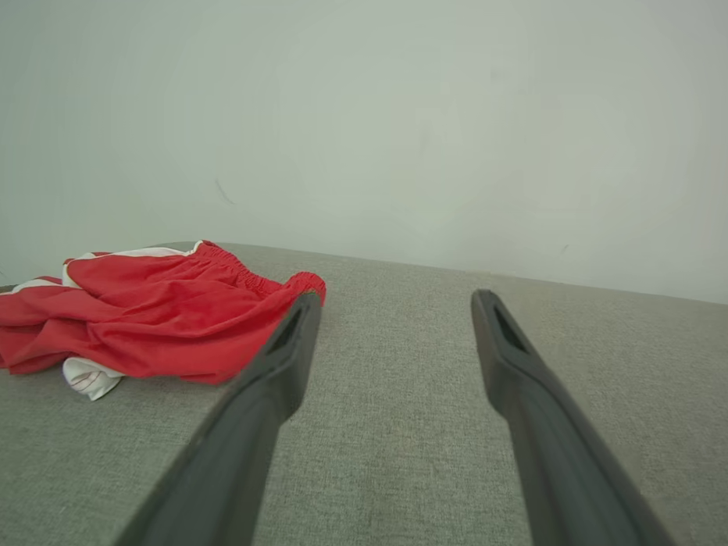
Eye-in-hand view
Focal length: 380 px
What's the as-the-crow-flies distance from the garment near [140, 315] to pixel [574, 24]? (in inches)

23.9 in

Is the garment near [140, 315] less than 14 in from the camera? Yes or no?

yes

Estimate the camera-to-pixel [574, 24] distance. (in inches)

19.0 in

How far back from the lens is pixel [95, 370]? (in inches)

9.5 in

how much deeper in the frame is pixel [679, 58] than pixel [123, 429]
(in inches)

10.2 in

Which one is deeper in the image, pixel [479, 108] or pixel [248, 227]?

pixel [248, 227]

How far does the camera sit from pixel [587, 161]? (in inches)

21.6 in

